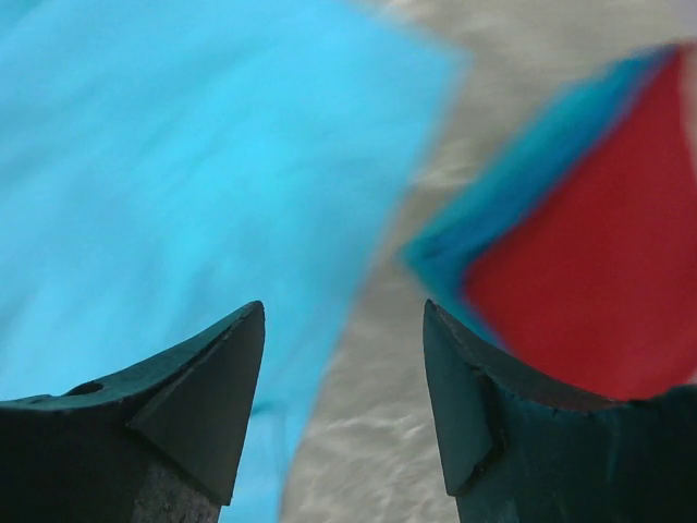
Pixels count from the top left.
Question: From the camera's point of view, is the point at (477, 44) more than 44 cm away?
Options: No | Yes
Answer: No

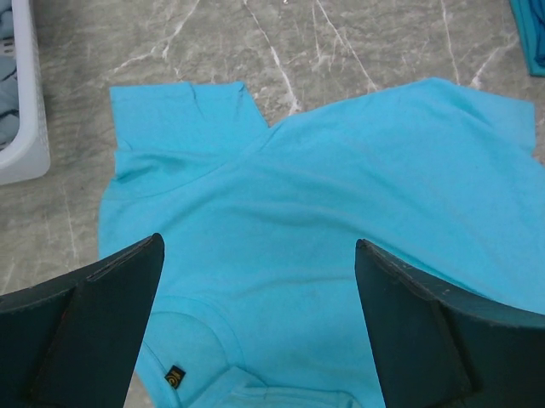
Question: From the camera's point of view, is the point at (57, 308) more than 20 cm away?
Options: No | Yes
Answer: No

